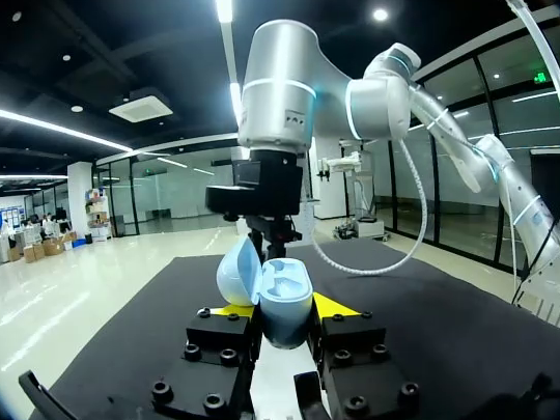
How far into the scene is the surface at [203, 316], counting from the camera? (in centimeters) 7.9
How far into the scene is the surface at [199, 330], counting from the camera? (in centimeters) 6.9
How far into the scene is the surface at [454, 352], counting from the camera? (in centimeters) 14.9
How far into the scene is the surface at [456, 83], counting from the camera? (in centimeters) 166.8
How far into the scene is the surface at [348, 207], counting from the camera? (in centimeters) 428.7
